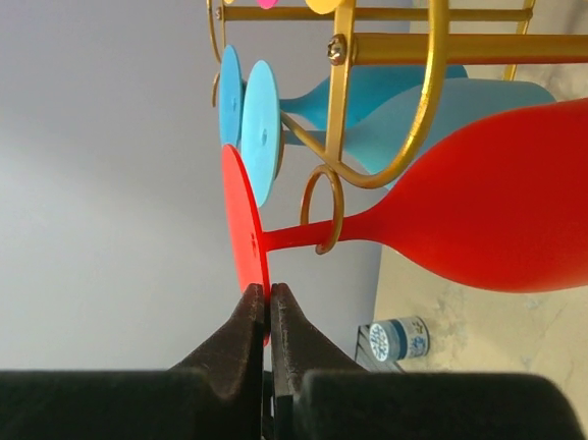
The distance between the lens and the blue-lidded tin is 66.8 centimeters.
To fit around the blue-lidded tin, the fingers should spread 6.1 centimeters.
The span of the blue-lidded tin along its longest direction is 8.8 centimeters.
